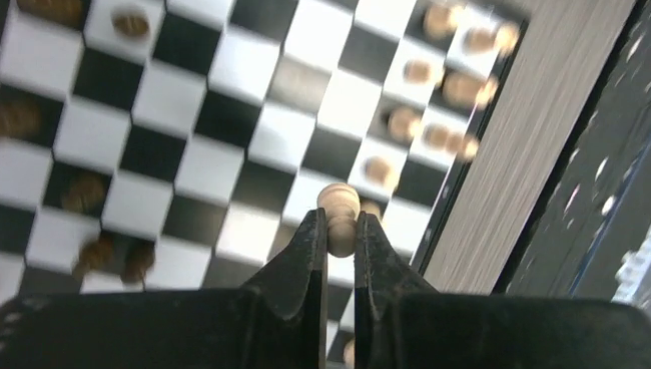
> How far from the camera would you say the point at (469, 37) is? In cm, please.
25.8 cm
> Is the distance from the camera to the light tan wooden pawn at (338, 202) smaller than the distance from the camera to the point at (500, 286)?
yes
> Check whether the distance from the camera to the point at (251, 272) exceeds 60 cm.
no
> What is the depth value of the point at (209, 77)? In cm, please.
23.8 cm
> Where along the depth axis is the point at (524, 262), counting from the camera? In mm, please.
336 mm
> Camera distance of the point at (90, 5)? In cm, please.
21.8 cm
